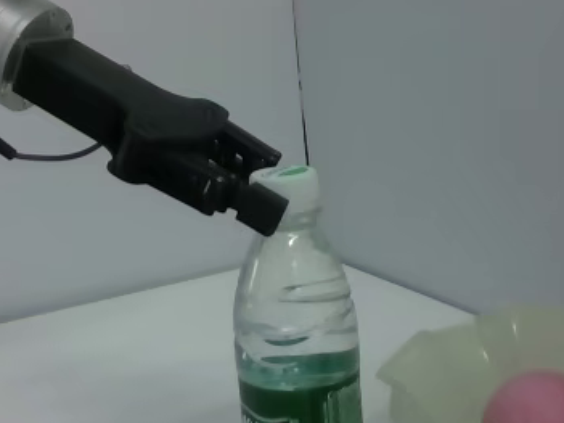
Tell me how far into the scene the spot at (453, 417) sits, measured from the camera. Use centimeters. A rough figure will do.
54
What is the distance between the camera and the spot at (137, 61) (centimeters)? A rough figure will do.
88
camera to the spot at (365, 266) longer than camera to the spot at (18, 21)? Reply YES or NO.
YES
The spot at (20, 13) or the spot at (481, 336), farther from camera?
spot at (481, 336)
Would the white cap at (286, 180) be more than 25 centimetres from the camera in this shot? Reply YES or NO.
YES
